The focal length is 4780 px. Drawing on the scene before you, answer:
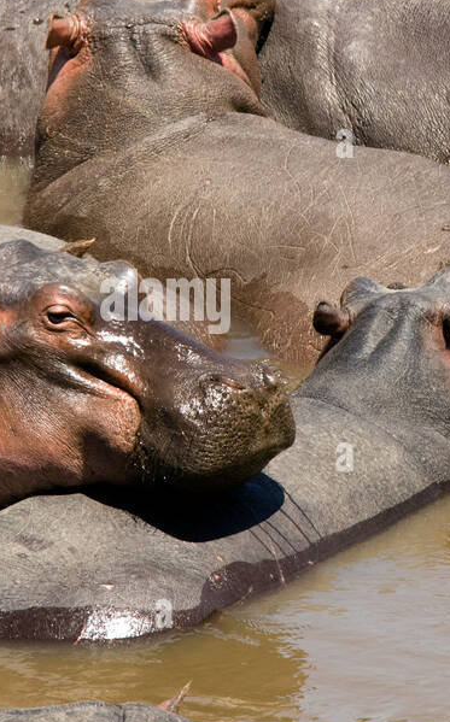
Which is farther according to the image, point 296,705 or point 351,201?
point 351,201

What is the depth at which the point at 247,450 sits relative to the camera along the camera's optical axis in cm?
1280

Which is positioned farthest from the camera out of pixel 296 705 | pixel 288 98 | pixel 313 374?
pixel 288 98

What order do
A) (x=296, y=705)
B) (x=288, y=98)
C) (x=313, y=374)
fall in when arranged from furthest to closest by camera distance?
(x=288, y=98)
(x=313, y=374)
(x=296, y=705)

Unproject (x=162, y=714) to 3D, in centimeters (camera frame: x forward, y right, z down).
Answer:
(1057, -14, 78)

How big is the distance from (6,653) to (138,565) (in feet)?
1.89

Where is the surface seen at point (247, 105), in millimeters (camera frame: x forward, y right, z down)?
(18611, 89, -995)

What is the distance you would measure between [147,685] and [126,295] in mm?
1329

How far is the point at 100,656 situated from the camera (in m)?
12.5

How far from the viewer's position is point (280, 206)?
668 inches

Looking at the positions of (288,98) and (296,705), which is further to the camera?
(288,98)

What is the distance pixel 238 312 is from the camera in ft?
55.6

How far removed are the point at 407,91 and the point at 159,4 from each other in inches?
58.8

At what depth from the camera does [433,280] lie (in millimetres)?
15431

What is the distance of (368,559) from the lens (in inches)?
541

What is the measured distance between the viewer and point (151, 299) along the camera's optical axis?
14.1 meters

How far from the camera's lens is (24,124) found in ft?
65.2

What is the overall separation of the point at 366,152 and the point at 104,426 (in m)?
4.71

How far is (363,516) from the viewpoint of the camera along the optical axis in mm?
13920

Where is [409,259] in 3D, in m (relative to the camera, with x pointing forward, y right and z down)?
(16.54, 0.64, -0.35)

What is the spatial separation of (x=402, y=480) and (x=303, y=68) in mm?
5550

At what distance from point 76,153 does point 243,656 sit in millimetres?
5858

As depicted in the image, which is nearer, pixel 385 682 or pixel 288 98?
pixel 385 682
